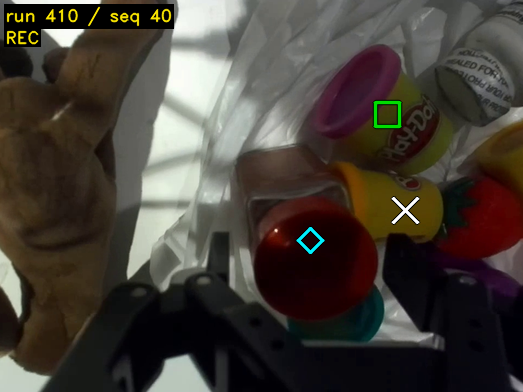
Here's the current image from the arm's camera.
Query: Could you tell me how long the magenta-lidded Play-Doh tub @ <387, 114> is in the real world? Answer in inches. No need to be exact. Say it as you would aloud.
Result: three inches
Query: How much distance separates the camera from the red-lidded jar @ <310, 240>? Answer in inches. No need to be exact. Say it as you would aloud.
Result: six inches
